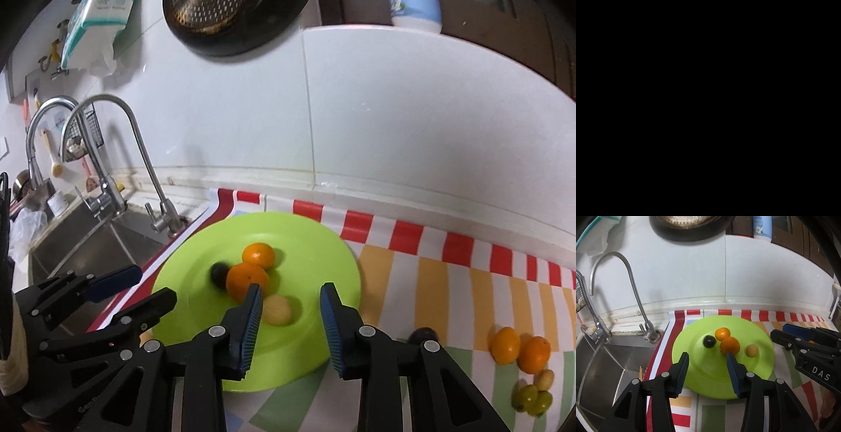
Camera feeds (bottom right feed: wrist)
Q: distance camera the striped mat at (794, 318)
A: About 30.4 cm.
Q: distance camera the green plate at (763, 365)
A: About 17.0 cm.
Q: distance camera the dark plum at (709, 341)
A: About 21.3 cm.
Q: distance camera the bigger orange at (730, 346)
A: About 19.0 cm.
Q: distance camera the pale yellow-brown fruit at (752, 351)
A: About 19.1 cm.
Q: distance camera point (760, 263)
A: About 23.9 cm.
